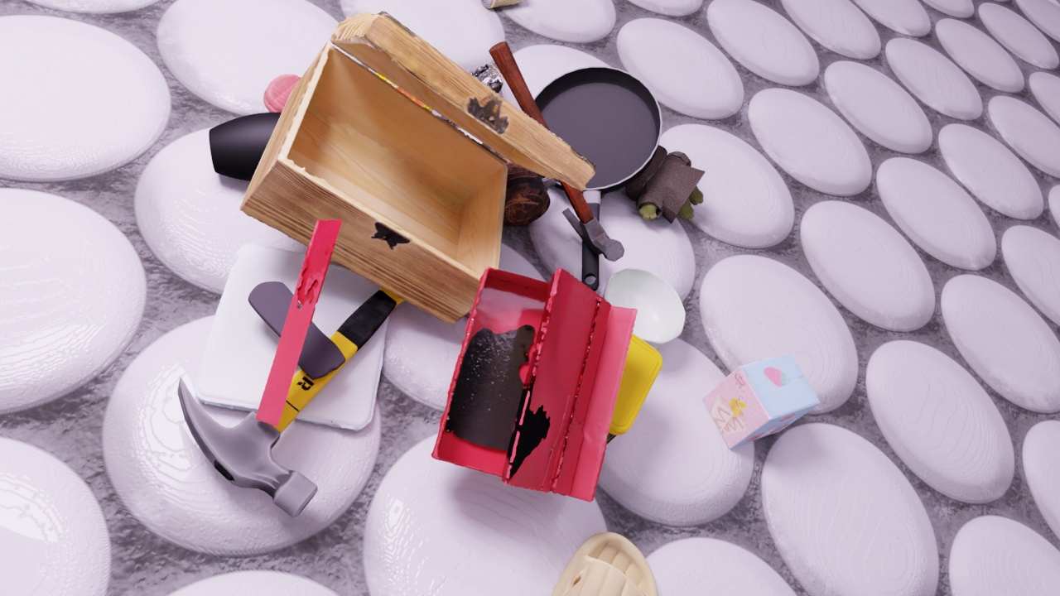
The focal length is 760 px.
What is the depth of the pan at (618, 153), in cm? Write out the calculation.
Edge pixels: (544, 87), (597, 289)
Real size across the line of sight ~ 30.4 cm
Apparent size = sqrt((597 - 544)**2 + (289 - 87)**2) = 209 px
Distance = focal length * real size / apparent size = 760 * 30.4 / 209 = 110.5 cm
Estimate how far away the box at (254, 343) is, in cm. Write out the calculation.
Edge pixels: (212, 321), (382, 353)
Real size across the line of sight ~ 19.3 cm
Apparent size = sqrt((382 - 212)**2 + (353 - 321)**2) = 173 px
Distance = focal length * real size / apparent size = 760 * 19.3 / 173 = 84.8 cm
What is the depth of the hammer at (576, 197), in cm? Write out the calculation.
Edge pixels: (490, 48), (611, 261)
Real size across the line of sight ~ 31.2 cm
Apparent size = sqrt((611 - 490)**2 + (261 - 48)**2) = 245 px
Distance = focal length * real size / apparent size = 760 * 31.2 / 245 = 96.8 cm
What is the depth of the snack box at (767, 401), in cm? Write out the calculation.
Edge pixels: (715, 423), (803, 374)
Real size across the line of sight ~ 13.1 cm
Apparent size = sqrt((803 - 715)**2 + (423 - 374)**2) = 101 px
Distance = focal length * real size / apparent size = 760 * 13.1 / 101 = 98.6 cm
